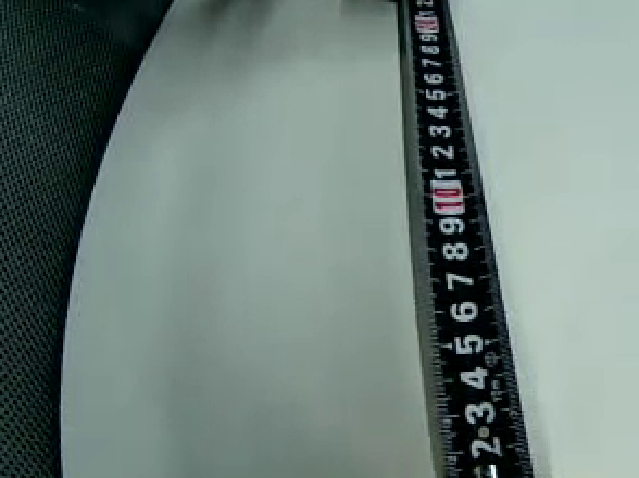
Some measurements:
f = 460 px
Question: Which sits in front relative to the camera, the spot at (x=316, y=61) or the spot at (x=392, y=211)?
Answer: spot at (x=392, y=211)

Question: What's the depth of the spot at (x=281, y=83) in this frame, in centimetres? Digits only.
Answer: 21.8

Question: What's the camera's distance to the spot at (x=631, y=29), in centimetres? Digits only.
Answer: 17.1

Question: The spot at (x=433, y=300) is further than the spot at (x=457, y=435) by how much, in centimetres? Digits only.
Answer: 2.1

Question: What is the distance between the spot at (x=316, y=61) and the spot at (x=457, y=435), measured point to point, in centimetres? Digits only.
Answer: 18.0

Question: How distant is the spot at (x=392, y=211) from the spot at (x=631, y=29), in centimetres? Digits only.
Answer: 15.2

Question: how far apart the spot at (x=353, y=379) and the spot at (x=281, y=83)
Measure in centimetres. Digits only.
Answer: 14.4

